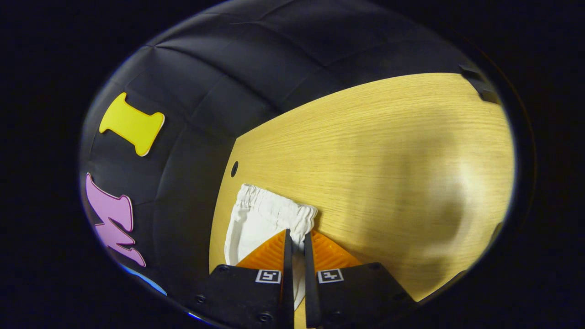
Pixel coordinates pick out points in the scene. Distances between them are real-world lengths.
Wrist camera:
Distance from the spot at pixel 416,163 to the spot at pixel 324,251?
approximately 11.1 centimeters
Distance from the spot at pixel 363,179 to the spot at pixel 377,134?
approximately 5.5 centimeters
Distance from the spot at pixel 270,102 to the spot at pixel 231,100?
approximately 19.5 centimeters
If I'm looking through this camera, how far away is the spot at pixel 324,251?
approximately 10.2 centimeters
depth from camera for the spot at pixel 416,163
approximately 8.8 centimeters
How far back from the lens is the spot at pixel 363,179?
approximately 12.4 centimeters
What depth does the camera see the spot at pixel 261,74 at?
approximately 51.2 centimeters
